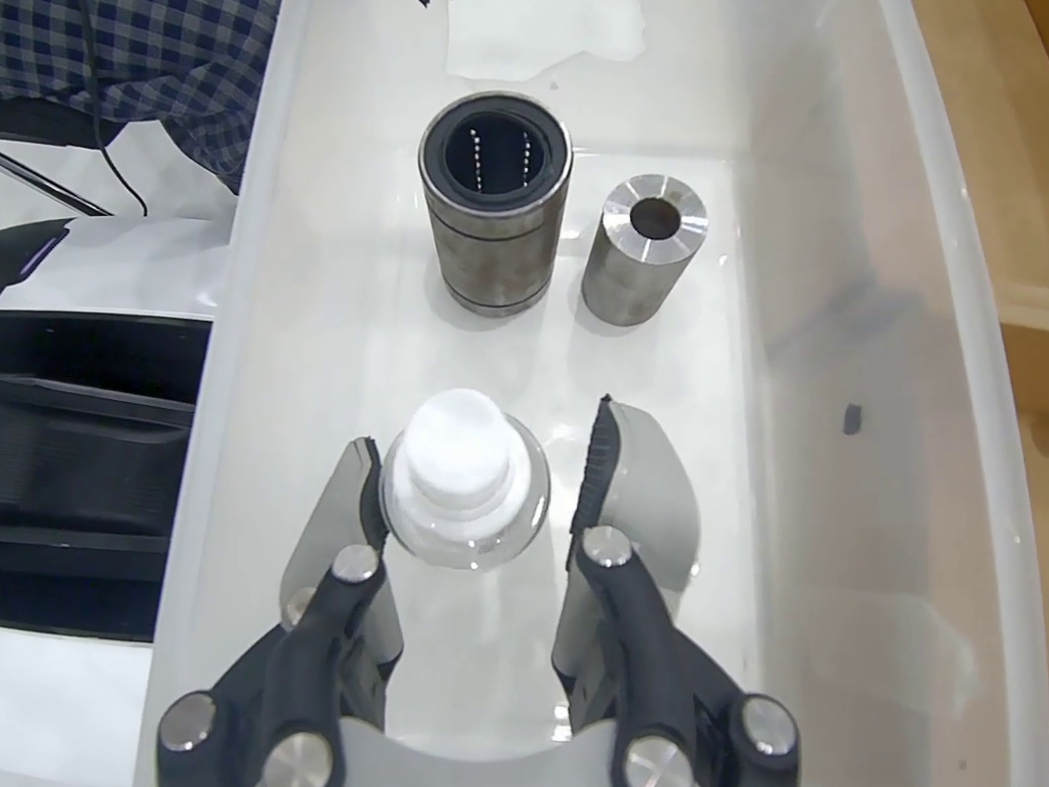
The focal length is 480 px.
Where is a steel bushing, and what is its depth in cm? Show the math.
Position in the image: (646, 250)
Edges: (593, 313), (681, 181)
Apparent size = √((681 − 593)² + (313 − 181)²) = 159 px
Physical size ≈ 6.1 cm
Depth = focal length × physical size / apparent size = 480 × 6.1 / 159 = 18.4 cm
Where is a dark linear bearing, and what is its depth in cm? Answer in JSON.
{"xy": [495, 216], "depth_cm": 15.2}
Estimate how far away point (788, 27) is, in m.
0.171
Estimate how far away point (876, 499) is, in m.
0.139
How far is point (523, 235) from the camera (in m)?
0.164
